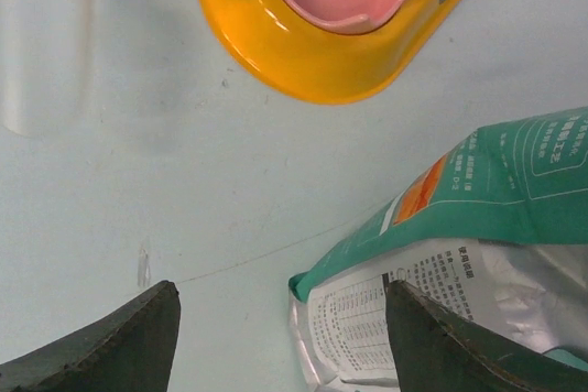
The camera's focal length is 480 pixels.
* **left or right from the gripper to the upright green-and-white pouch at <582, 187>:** Right
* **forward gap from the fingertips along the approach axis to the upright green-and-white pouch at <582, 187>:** 36 mm
